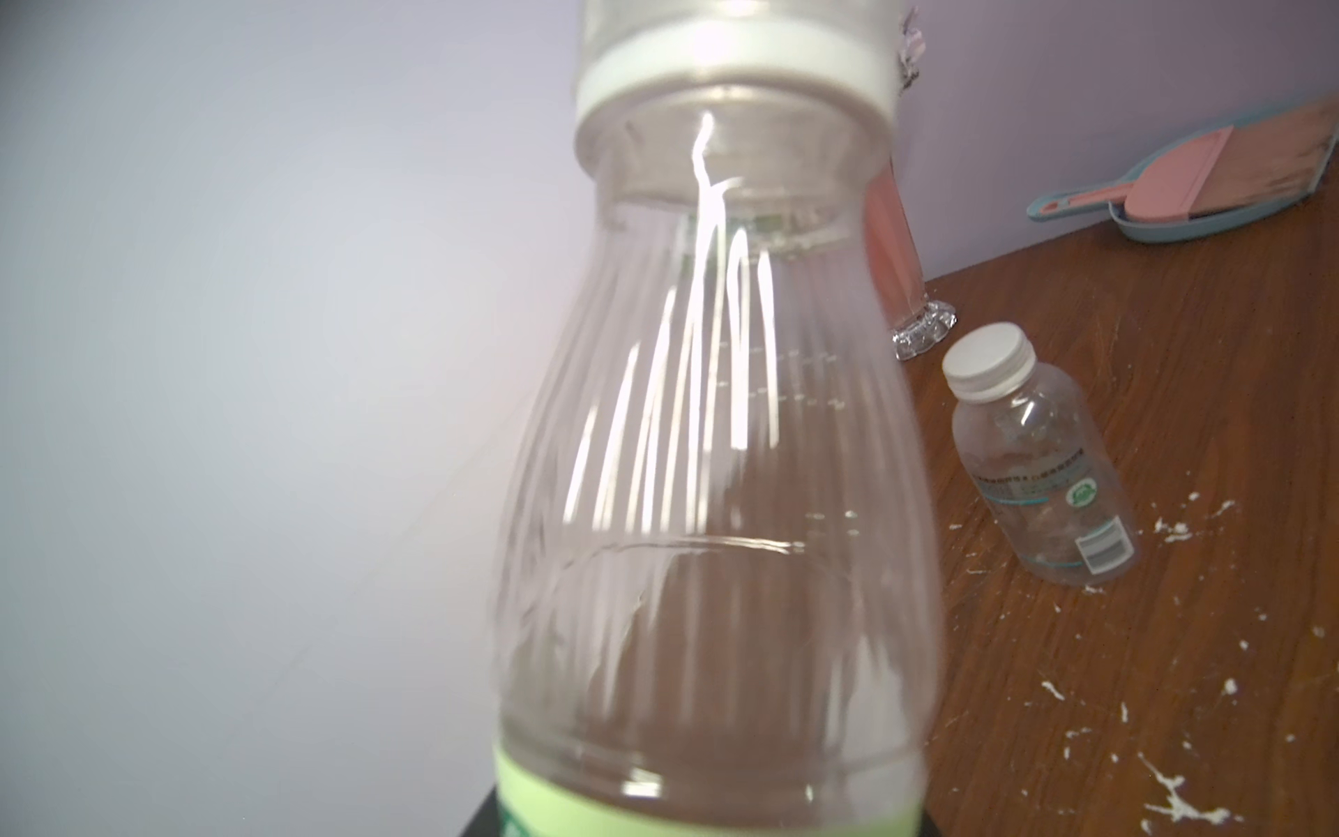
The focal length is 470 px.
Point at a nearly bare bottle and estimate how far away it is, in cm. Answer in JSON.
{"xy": [1043, 471], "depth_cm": 25.7}
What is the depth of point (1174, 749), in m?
0.226
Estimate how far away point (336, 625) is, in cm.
49.2
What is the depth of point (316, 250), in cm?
46.3
